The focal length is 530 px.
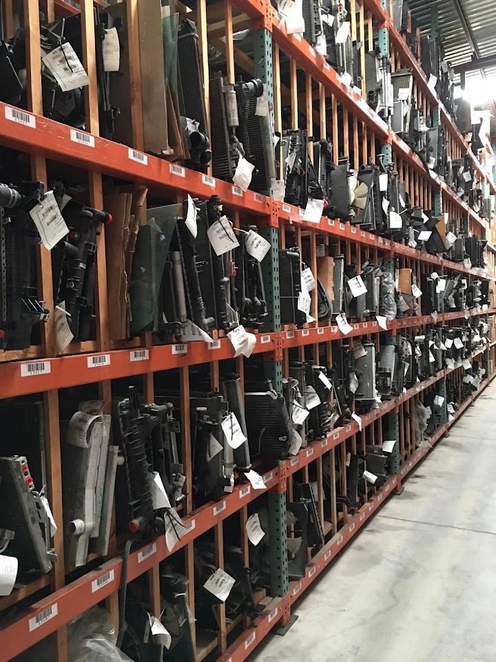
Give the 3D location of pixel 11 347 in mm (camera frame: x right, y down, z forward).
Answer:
(-581, 41, 1311)

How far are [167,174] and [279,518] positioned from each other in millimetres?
1647

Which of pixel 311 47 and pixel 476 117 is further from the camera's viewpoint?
pixel 476 117

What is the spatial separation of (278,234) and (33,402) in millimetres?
1550

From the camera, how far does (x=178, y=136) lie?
178cm

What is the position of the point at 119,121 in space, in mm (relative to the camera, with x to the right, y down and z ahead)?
(-416, -676, 1728)

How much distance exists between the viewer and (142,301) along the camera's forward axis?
165cm

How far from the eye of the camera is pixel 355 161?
11.9 ft

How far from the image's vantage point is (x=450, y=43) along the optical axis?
6.85m

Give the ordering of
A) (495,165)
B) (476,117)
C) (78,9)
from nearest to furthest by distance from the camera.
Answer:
(78,9) → (476,117) → (495,165)

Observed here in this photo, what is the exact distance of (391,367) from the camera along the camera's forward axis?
404cm

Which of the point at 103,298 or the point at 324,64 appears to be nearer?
the point at 103,298

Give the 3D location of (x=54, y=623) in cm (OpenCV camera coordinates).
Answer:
(-49, 74, 136)

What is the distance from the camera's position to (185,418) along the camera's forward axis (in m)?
1.95

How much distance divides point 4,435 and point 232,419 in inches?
33.6

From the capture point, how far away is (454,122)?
6422 millimetres

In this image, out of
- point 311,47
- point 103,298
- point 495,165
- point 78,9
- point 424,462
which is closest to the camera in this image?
point 103,298

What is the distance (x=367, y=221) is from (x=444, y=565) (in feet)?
7.17

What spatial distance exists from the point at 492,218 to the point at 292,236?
26.8 ft

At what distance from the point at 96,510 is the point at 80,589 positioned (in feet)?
0.66

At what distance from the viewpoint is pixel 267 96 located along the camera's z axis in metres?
2.41

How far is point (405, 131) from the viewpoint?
4387 mm
